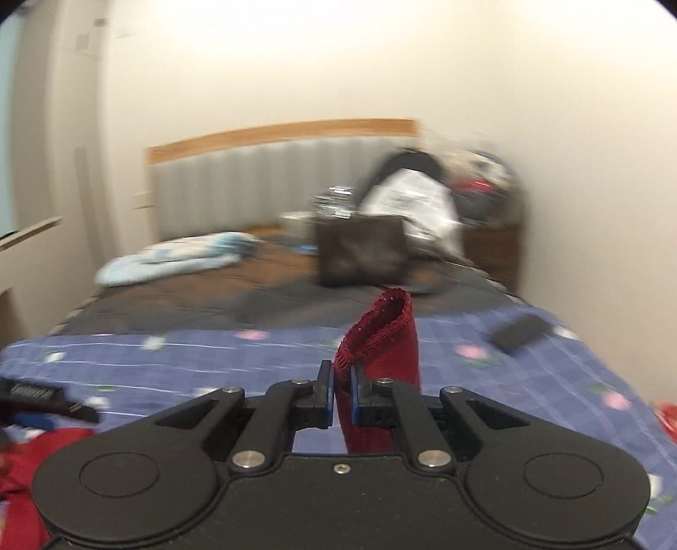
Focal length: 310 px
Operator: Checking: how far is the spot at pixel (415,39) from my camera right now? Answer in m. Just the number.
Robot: 1.38
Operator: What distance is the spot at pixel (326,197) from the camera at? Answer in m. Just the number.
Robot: 1.52
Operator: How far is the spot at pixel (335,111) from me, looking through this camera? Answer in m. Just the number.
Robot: 1.54
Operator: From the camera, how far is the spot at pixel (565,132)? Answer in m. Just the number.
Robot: 1.11
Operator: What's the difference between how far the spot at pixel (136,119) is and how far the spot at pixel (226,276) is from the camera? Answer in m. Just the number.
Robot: 0.38
